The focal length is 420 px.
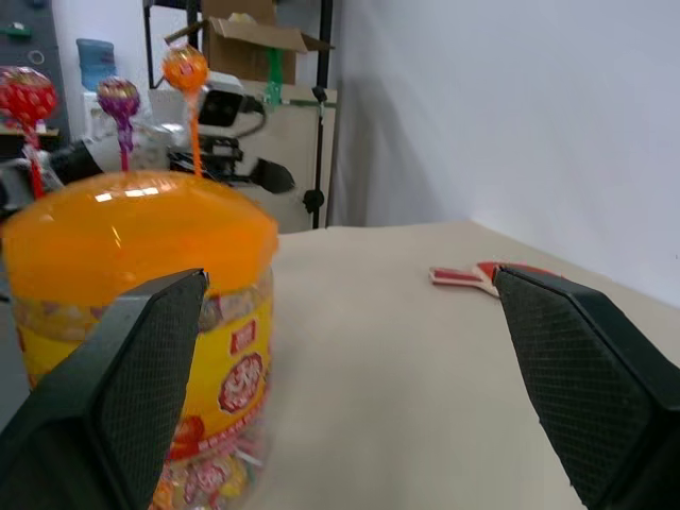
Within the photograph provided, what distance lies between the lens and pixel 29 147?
0.232 m

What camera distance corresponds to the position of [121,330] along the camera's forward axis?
6.7 cm

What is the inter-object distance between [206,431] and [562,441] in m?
0.196

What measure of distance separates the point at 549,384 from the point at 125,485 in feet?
0.243

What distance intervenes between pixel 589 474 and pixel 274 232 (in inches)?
8.00

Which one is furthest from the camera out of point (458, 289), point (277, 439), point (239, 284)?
point (458, 289)

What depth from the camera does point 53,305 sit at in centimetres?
18.8

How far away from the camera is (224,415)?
0.230 metres

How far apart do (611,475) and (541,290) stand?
3.3cm

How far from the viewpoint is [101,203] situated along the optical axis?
0.200m

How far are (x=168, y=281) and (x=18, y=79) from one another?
0.682 ft

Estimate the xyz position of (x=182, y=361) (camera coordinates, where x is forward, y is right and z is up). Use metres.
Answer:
(0.086, -0.031, -0.023)

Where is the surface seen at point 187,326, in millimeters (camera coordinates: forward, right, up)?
(89, -31, -16)

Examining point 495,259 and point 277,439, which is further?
point 495,259

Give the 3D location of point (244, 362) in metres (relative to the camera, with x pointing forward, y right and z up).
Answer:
(0.230, -0.049, -0.061)

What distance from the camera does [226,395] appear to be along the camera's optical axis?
0.226 metres

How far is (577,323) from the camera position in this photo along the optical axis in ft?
0.231

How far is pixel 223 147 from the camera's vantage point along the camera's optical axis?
0.369 metres

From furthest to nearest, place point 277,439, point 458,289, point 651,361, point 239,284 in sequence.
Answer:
point 458,289 → point 277,439 → point 239,284 → point 651,361

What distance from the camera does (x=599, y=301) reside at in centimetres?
7.3

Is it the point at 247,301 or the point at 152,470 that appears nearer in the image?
the point at 152,470
